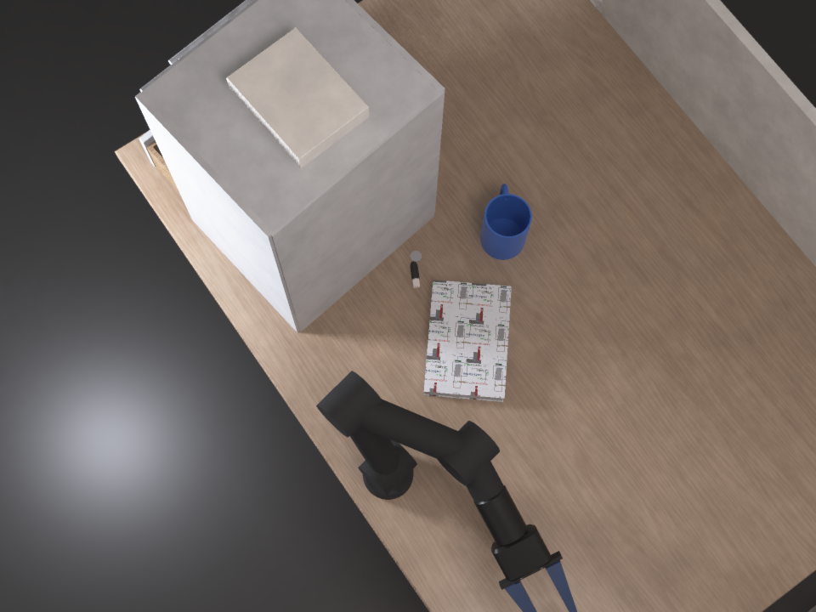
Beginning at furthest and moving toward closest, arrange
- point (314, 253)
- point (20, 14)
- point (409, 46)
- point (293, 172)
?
point (20, 14) > point (409, 46) > point (314, 253) > point (293, 172)

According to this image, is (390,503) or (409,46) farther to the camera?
(409,46)

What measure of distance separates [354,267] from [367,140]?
0.40 metres

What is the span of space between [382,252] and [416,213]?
0.302ft

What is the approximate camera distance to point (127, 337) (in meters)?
2.68

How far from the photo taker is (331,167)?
5.348 feet

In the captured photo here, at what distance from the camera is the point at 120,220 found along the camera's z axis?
2763 millimetres

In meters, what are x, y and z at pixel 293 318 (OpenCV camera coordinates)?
(-0.194, 0.021, 1.980)

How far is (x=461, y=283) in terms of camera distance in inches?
81.15

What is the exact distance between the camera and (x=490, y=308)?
6.719ft

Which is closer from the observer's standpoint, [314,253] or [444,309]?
[314,253]

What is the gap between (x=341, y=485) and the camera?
2.58 m

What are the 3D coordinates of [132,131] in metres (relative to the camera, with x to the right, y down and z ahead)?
(-0.669, -0.424, 2.830)

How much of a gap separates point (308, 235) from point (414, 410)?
45.5 centimetres

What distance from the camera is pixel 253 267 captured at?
192.1 cm

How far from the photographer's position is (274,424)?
2623mm

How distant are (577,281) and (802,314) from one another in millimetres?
404
